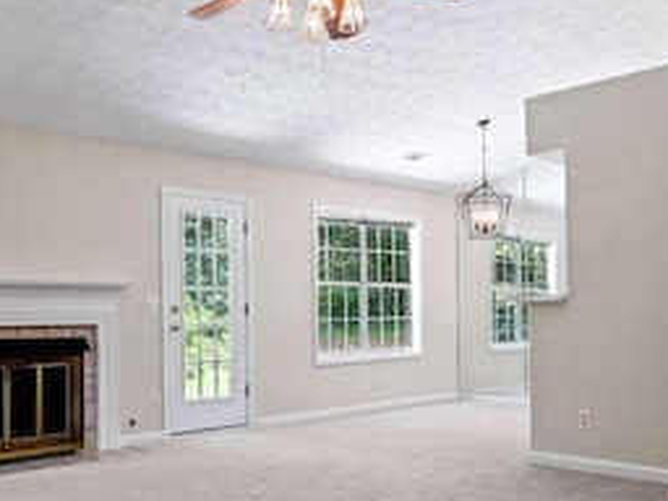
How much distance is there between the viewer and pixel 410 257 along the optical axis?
899cm

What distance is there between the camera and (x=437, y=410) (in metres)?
8.13

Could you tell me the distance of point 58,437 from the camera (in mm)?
5738

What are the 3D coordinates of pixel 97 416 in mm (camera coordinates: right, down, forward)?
(-1883, 1337, 5992)

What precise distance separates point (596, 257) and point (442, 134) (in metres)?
2.68

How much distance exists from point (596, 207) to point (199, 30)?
2831mm

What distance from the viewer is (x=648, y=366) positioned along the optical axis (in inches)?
189

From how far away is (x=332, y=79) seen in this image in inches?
238

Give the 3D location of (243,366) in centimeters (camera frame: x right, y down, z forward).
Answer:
(-85, 112, 713)

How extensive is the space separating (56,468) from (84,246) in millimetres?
1775

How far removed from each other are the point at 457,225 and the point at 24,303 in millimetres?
5429

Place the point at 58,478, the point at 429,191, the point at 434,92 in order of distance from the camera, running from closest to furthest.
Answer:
1. the point at 58,478
2. the point at 434,92
3. the point at 429,191

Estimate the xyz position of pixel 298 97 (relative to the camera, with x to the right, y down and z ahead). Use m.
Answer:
(-0.28, -1.19, 6.21)

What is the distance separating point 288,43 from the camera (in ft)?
17.9

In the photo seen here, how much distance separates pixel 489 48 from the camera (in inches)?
230

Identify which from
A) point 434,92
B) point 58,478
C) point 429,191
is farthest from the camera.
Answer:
point 429,191

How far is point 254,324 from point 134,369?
131 cm

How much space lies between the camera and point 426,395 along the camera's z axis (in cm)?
889

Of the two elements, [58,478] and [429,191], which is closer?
[58,478]

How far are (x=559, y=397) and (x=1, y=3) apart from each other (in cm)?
428

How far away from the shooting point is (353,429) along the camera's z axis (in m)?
6.98

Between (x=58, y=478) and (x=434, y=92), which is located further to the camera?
(x=434, y=92)
